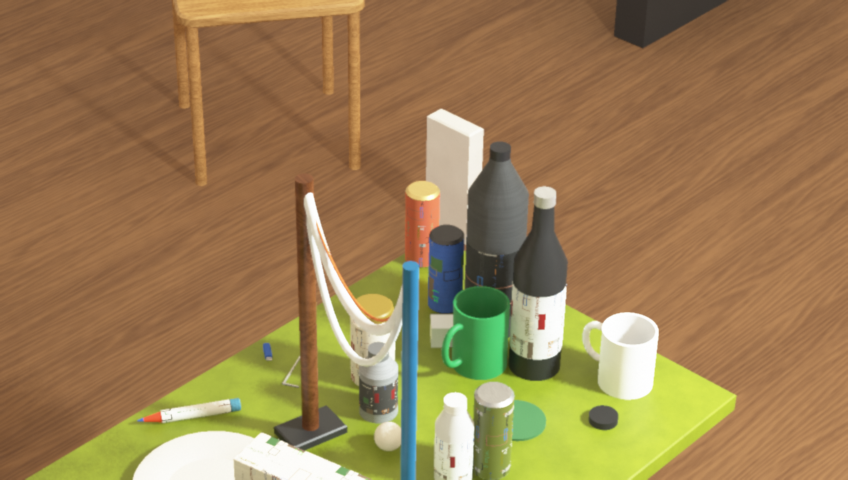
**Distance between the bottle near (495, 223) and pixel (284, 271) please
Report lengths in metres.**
1.6 m

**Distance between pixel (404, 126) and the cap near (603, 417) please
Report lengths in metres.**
2.2 m

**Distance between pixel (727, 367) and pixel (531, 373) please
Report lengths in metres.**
1.3 m

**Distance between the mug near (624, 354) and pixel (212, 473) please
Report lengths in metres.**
0.6 m

